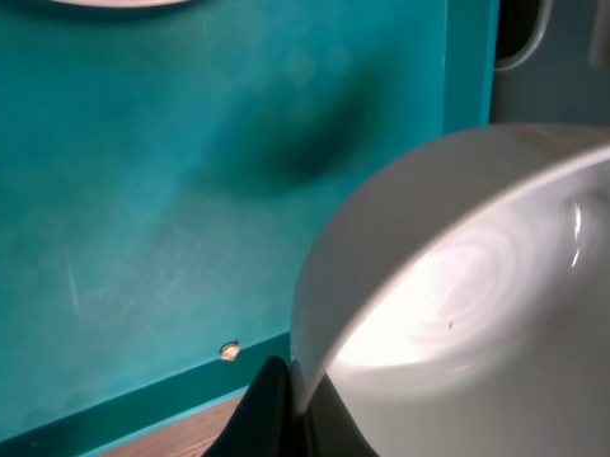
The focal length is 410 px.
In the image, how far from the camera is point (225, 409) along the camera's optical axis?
22.0 cm

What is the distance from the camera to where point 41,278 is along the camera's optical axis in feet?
0.510

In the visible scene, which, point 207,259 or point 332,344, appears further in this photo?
point 207,259

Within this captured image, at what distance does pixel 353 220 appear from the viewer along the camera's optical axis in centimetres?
9.8

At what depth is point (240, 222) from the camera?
0.597 feet

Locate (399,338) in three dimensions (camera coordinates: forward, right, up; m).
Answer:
(0.136, 0.031, -0.036)

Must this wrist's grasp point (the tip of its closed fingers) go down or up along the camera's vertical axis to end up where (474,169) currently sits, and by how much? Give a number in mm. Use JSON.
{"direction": "up", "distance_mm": 45}

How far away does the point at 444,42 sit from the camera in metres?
0.189

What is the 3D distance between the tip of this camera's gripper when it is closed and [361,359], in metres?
0.046

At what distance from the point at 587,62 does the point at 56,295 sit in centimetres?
22.6

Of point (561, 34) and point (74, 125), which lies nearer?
point (74, 125)

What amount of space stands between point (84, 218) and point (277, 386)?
0.379 feet

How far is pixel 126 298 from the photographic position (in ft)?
0.568

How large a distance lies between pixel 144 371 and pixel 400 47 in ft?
0.617

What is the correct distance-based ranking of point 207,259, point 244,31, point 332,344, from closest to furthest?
1. point 332,344
2. point 244,31
3. point 207,259

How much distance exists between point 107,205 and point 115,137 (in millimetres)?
26

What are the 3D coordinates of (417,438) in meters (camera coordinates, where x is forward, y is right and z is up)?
(0.138, 0.037, -0.070)

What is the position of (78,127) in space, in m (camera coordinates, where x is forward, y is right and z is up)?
(0.142, -0.079, 0.035)

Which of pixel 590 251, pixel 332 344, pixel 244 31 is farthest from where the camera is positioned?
pixel 244 31

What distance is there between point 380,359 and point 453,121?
0.126 metres

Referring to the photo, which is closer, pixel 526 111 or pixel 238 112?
pixel 238 112

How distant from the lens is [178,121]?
0.155 m

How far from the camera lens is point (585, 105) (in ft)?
0.546

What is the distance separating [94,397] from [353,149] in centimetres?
16.5

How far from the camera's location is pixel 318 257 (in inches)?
4.14

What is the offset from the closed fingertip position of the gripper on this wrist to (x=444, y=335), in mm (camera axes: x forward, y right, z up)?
(46, 51, -2)

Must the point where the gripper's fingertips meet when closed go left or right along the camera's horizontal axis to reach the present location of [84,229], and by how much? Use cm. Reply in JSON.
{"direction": "left", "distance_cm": 8.1}
